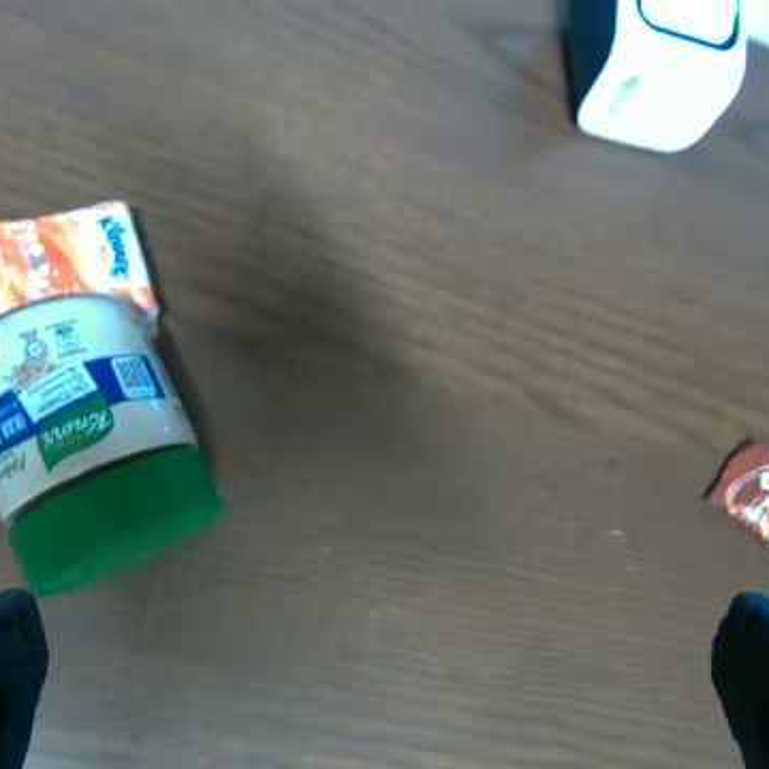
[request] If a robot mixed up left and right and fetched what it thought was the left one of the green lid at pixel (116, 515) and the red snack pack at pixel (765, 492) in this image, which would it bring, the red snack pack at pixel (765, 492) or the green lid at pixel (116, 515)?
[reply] the red snack pack
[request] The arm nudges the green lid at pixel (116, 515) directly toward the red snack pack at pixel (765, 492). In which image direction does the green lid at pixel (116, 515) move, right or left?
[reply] right
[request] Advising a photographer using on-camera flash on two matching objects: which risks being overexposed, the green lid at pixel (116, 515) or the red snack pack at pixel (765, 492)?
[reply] the green lid
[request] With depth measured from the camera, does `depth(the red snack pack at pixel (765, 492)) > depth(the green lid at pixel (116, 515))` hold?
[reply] yes
